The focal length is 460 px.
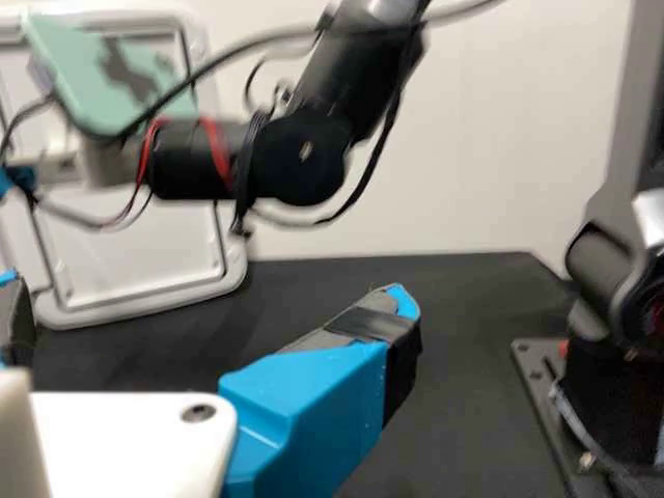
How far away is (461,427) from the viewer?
14.75 inches

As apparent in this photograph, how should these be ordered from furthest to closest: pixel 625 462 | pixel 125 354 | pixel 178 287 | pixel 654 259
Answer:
pixel 178 287, pixel 125 354, pixel 625 462, pixel 654 259

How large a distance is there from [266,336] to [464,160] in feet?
1.299

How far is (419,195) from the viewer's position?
0.719 m

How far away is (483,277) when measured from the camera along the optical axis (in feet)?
2.102

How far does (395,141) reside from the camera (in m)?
0.695

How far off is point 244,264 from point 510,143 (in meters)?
0.426

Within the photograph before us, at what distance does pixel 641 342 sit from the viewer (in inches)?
10.42

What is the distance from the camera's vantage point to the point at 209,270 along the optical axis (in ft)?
2.112

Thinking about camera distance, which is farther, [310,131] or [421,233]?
[421,233]

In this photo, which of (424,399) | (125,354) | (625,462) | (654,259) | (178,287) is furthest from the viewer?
(178,287)

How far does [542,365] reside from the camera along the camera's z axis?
0.429 meters

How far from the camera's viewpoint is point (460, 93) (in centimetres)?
66.7

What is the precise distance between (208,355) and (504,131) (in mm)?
513

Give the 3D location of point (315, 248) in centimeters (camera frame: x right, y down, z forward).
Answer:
(-2.3, -0.4, 76.2)

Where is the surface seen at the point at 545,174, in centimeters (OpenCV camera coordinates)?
(32.1, -11.3, 69.9)

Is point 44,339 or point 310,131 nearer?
point 310,131

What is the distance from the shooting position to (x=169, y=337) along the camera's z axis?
0.559 m

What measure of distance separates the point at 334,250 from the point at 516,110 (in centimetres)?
33.9

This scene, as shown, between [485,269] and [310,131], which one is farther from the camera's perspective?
[485,269]

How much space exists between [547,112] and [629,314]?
491mm

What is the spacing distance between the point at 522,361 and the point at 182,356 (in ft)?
1.156

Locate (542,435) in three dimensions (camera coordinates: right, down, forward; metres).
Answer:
(0.163, 0.141, 0.360)
